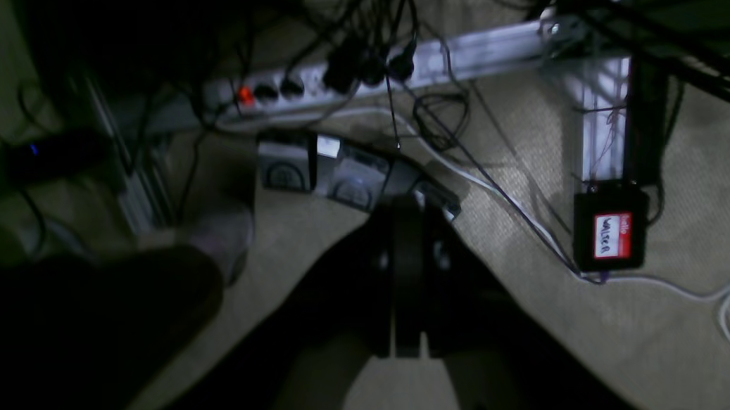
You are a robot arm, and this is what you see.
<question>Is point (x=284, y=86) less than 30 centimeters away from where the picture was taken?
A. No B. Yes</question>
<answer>A</answer>
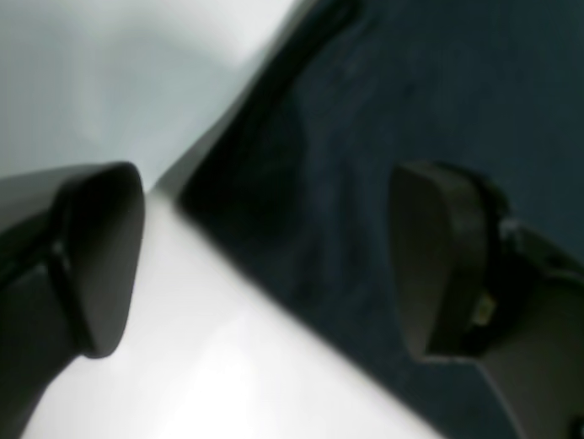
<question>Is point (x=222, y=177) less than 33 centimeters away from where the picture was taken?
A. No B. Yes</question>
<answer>B</answer>
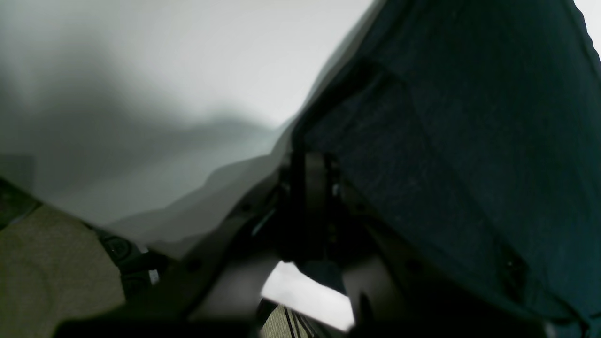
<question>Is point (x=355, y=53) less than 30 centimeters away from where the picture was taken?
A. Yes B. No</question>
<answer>A</answer>
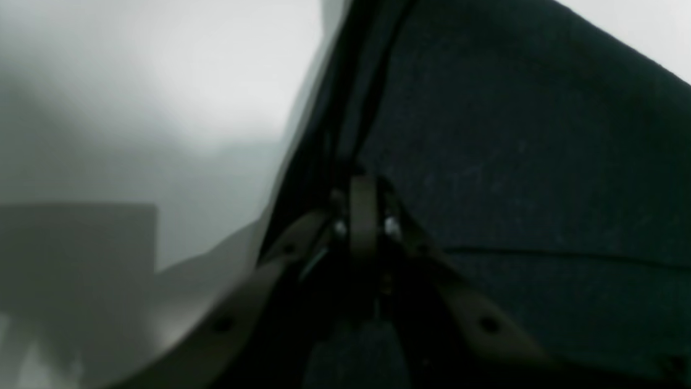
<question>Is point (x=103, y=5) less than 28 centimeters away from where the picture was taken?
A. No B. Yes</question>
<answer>B</answer>
